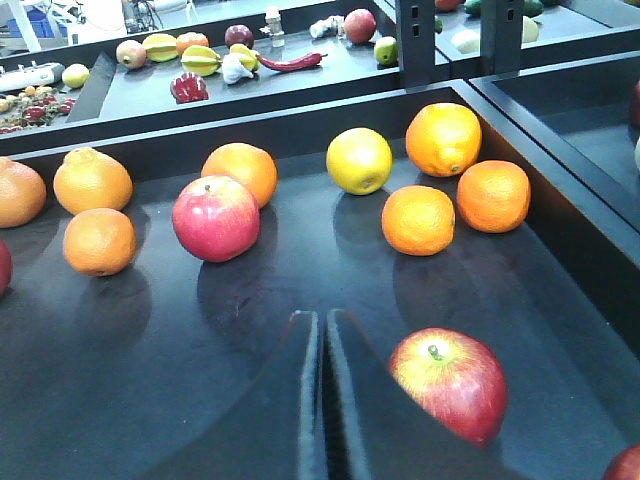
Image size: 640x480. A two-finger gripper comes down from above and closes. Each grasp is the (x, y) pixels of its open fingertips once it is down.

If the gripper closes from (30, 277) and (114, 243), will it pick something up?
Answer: No

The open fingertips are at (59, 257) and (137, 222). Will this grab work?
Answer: Yes

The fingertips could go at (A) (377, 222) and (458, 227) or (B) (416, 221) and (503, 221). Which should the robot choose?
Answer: A

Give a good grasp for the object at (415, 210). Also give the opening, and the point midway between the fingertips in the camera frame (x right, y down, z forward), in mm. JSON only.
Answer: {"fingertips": [[374, 221], [463, 224]], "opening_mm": 89, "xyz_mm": [102, -3, 506]}

